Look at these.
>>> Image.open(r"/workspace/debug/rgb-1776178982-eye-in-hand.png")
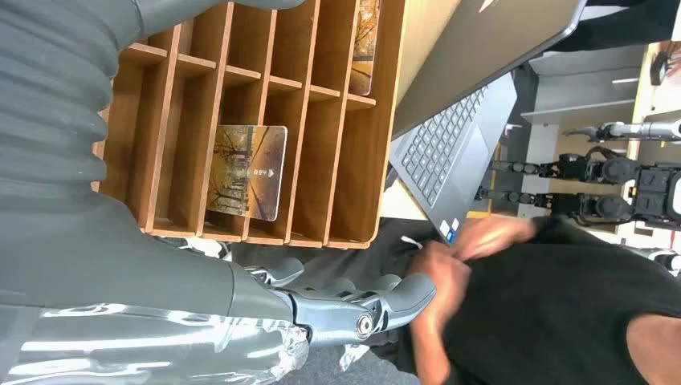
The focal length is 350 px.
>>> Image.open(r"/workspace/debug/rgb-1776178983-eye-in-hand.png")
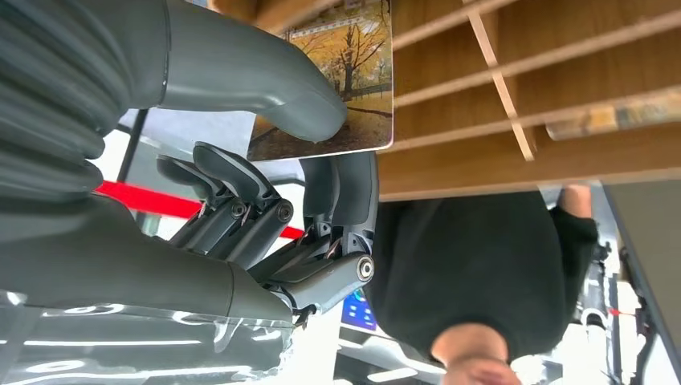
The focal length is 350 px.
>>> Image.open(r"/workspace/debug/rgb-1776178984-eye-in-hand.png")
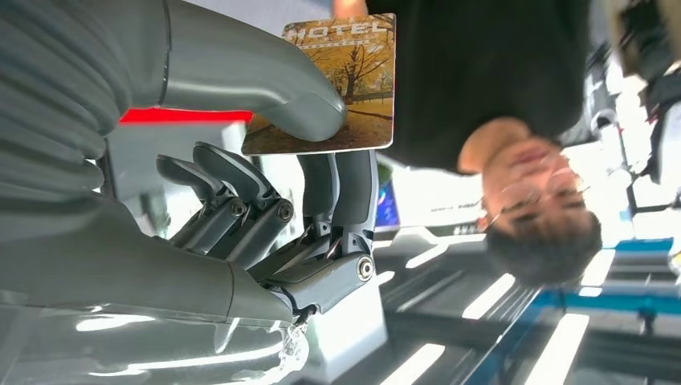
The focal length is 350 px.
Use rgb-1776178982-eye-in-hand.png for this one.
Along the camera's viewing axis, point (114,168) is 21.7 centimetres out.
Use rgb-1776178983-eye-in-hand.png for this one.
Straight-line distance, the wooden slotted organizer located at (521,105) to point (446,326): 61.8 centimetres.
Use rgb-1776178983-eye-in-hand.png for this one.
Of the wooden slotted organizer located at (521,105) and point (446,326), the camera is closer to the wooden slotted organizer located at (521,105).
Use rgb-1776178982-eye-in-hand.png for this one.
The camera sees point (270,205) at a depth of 20.1 centimetres.
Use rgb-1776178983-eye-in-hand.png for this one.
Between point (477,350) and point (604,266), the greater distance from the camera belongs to point (604,266).
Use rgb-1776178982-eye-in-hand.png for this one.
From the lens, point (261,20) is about 21.4 centimetres away.
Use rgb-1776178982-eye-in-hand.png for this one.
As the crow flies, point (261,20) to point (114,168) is 13.2 centimetres.
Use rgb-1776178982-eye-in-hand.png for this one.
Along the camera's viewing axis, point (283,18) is 23.9 centimetres out.
